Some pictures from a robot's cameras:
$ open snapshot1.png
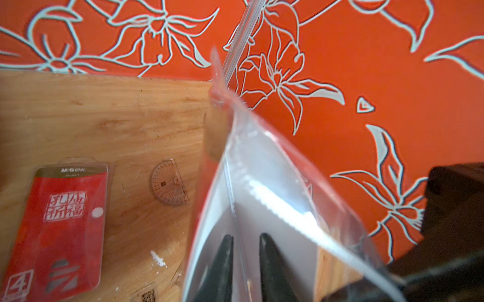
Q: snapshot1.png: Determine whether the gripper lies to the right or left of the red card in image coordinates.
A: Right.
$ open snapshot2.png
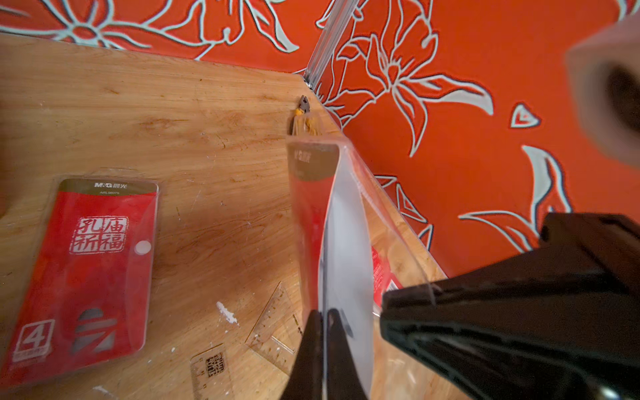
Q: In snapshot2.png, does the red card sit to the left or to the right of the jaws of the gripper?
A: Left.
